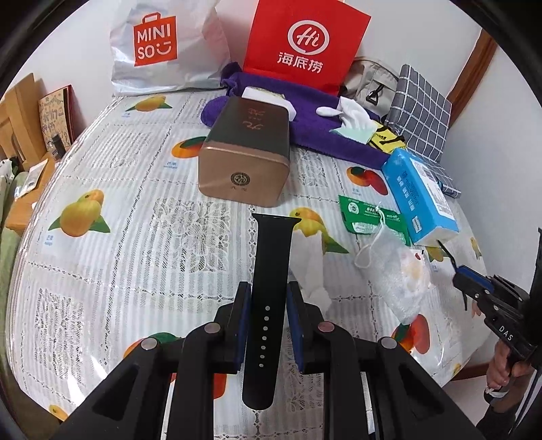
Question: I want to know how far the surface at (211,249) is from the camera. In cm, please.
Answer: Maybe 18.0 cm.

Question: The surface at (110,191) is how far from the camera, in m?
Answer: Somewhere near 0.181 m.

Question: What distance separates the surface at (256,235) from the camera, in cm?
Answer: Its depth is about 19.8 cm.

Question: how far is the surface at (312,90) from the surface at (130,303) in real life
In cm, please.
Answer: Straight line: 49.4 cm.

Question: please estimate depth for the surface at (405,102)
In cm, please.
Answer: Somewhere near 32.6 cm.

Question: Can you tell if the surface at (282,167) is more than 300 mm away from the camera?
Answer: No.

